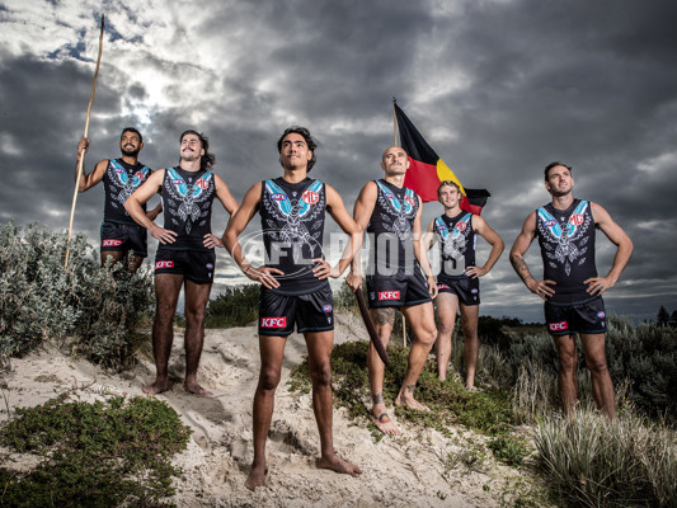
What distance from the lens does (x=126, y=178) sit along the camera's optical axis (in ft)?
22.2

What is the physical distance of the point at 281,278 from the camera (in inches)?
155

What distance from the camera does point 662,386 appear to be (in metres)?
7.80

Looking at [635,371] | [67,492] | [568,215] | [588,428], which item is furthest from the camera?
[635,371]

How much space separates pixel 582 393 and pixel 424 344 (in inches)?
158

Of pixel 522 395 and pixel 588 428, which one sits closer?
pixel 588 428

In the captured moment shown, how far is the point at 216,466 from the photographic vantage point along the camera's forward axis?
4448mm

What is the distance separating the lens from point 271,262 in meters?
4.05

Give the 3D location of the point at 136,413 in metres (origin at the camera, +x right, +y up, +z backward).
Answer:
(-1.97, -1.55, -4.72)

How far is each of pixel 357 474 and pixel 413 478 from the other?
0.53m

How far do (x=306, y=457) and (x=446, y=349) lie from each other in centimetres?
275

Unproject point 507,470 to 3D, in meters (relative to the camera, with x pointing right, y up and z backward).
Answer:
(1.58, -2.02, -4.43)

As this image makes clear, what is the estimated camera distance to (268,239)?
13.3 ft

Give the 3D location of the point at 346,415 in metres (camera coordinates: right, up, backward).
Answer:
(0.08, -1.77, -5.23)

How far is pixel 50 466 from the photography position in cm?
380

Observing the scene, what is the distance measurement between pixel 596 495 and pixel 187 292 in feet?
15.2

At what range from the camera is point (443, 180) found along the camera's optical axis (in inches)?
295

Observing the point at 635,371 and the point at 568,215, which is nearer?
the point at 568,215

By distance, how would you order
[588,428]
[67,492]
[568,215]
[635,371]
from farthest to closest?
[635,371], [568,215], [588,428], [67,492]

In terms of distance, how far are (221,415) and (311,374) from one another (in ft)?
6.60

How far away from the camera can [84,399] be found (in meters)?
4.84

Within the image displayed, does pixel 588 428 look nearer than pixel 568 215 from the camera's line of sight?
Yes

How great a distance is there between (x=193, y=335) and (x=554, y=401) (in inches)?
199
